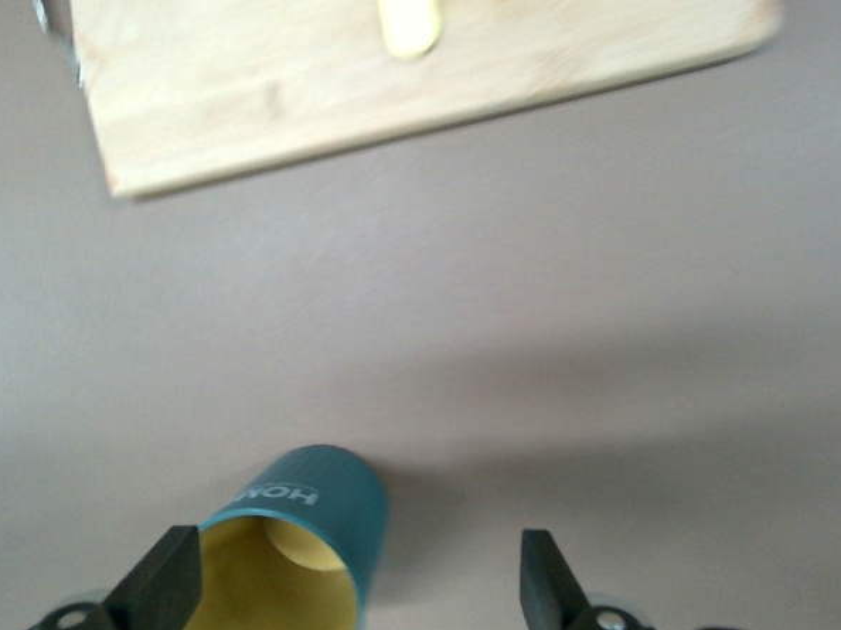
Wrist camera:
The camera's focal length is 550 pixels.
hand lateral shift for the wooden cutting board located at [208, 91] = 8.9 centimeters to the left
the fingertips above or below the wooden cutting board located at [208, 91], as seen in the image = below
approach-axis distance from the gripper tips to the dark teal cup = 13.4 centimeters
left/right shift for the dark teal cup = 5.0 centimeters to the left
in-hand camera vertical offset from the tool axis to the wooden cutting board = 17.5 centimeters up
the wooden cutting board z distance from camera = 28.3 centimeters
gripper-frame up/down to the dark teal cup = 7.4 centimeters down
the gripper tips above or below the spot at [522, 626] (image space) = above
